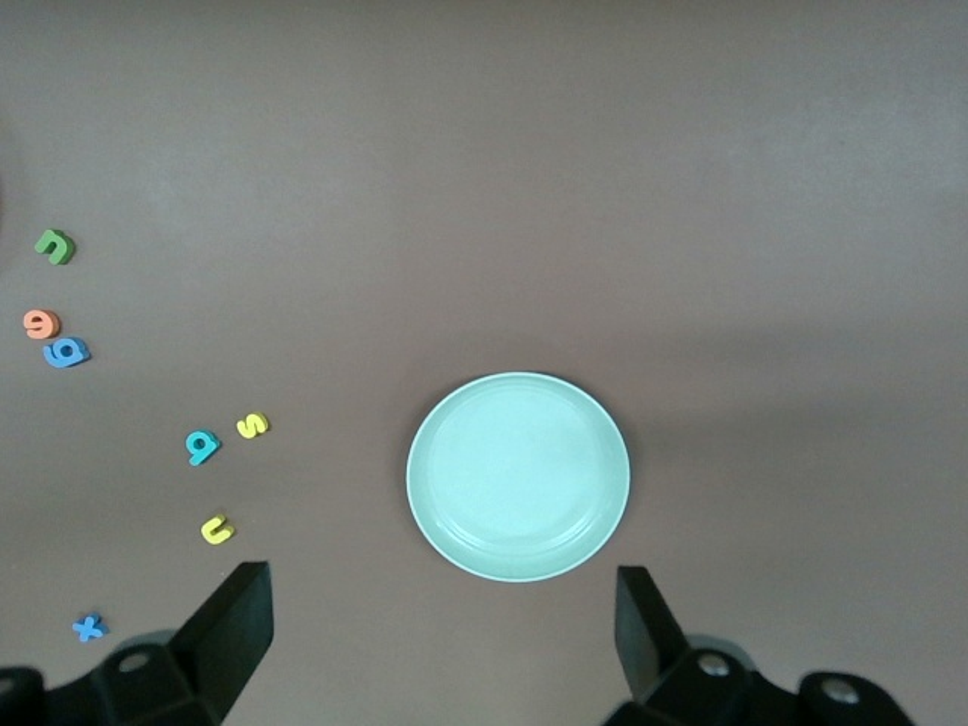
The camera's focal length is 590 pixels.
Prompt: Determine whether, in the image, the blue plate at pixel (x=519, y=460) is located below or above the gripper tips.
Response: The blue plate at pixel (x=519, y=460) appears above the gripper tips in the image.

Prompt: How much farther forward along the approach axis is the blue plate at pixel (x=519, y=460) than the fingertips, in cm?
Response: 36.7 cm from the fingertips.

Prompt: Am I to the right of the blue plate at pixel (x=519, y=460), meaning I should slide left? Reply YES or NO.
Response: NO

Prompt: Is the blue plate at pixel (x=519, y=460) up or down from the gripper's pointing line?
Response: Move the gripper down.

